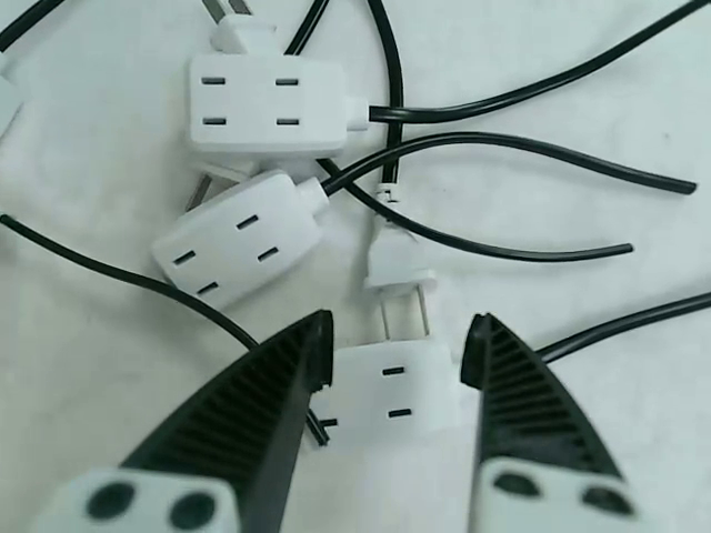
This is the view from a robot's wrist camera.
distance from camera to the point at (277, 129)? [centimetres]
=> 15.3 centimetres, roughly.
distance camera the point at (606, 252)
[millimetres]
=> Around 163 millimetres.
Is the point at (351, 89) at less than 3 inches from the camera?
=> no
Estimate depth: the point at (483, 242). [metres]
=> 0.173 metres, roughly.
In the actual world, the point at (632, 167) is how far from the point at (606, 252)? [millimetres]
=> Best guess: 35 millimetres.
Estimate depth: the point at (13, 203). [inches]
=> About 7.3 inches from the camera.
